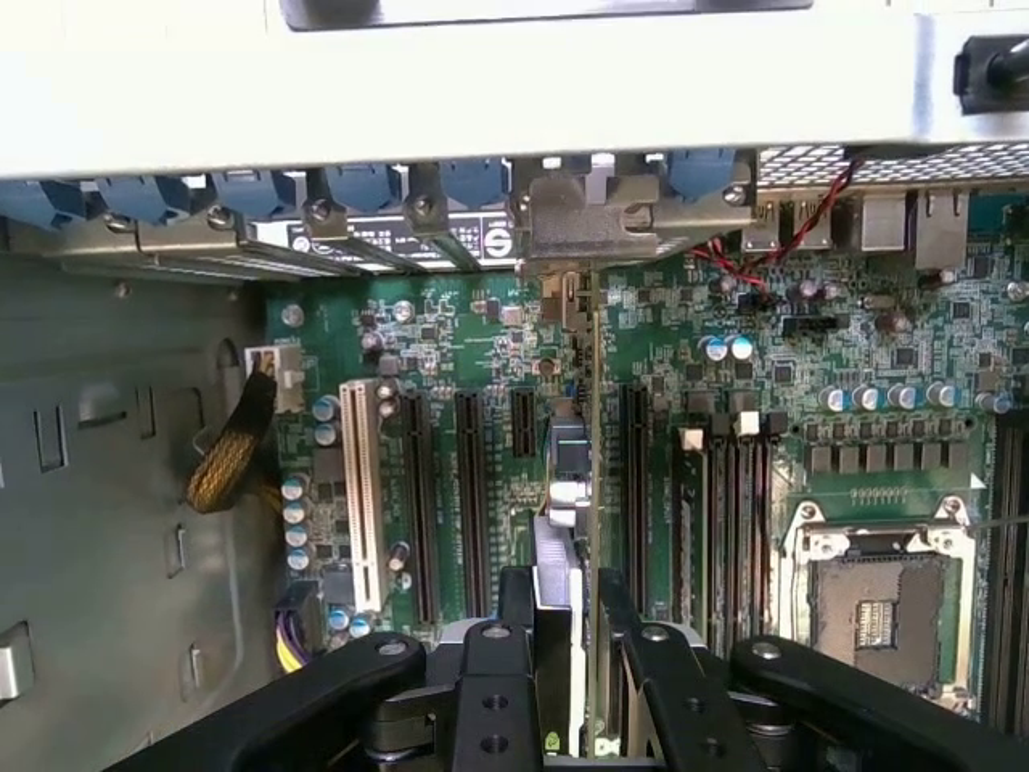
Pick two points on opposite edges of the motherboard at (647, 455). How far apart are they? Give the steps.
Real span ≈ 27.5 cm
Opposite edges: (280, 455), (996, 455)
Span in the image = 996 − 280 = 716 px
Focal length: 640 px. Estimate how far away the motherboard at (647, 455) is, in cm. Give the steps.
Depth = focal length × real span / span in the image = 640 × 27.5 / 716 = 24.6 cm
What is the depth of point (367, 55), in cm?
8.0
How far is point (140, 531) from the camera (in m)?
0.169
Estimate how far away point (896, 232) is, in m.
0.202
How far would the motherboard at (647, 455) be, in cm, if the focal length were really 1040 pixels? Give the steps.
Depth = focal length × real span / span in the image = 1040 × 27.5 / 716 = 39.9 cm
